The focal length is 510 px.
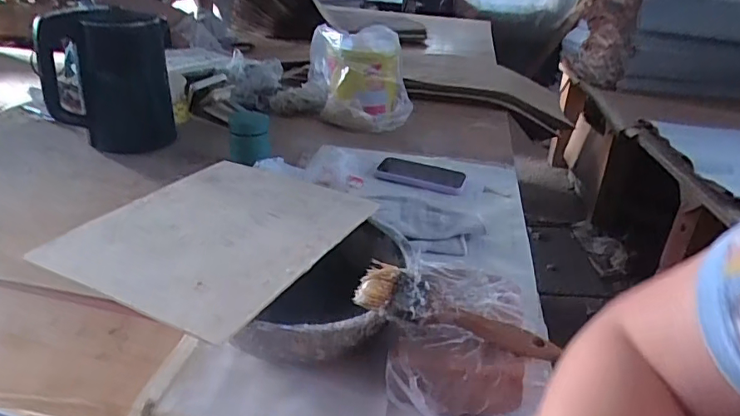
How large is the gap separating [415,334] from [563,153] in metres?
2.037

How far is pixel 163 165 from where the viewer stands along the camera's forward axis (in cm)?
87.7

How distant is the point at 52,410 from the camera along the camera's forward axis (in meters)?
0.424

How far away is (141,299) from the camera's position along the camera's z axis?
1.383 ft

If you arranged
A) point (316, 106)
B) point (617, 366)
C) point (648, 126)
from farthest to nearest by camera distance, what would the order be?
1. point (648, 126)
2. point (316, 106)
3. point (617, 366)

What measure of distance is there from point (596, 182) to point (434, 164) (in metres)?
1.304

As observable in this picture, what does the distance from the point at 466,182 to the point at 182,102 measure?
0.622 m

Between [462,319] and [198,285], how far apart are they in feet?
0.755

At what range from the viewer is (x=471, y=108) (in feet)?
4.157

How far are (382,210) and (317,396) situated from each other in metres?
0.297

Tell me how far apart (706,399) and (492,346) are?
6.13 inches

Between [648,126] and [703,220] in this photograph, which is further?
[648,126]

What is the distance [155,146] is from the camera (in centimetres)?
96.8

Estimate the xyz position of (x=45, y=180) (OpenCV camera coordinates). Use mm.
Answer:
(-512, -44, 803)

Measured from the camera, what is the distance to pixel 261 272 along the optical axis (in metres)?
0.466

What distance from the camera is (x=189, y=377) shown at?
0.459m

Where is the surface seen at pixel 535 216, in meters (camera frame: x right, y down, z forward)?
(0.719, 0.038, 2.204)

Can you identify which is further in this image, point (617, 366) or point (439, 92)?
point (439, 92)

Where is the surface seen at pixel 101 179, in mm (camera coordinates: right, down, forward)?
(-434, -46, 821)

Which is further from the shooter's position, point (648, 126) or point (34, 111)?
point (648, 126)

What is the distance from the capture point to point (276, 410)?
0.435 m

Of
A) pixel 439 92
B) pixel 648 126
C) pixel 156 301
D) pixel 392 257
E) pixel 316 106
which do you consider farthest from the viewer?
pixel 648 126

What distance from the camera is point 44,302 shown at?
53.7 centimetres
